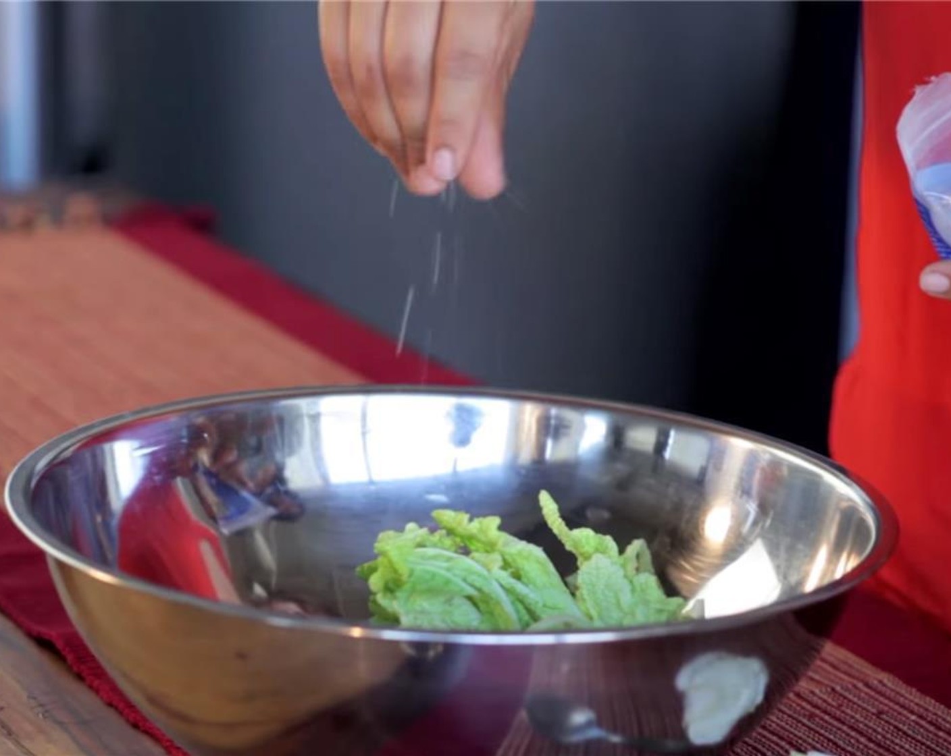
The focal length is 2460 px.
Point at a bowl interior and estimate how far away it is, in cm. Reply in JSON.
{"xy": [417, 463], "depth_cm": 99.5}
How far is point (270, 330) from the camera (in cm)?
144.5
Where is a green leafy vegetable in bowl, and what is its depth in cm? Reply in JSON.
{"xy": [510, 579], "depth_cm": 88.8}
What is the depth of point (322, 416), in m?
0.99
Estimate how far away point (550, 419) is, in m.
0.99
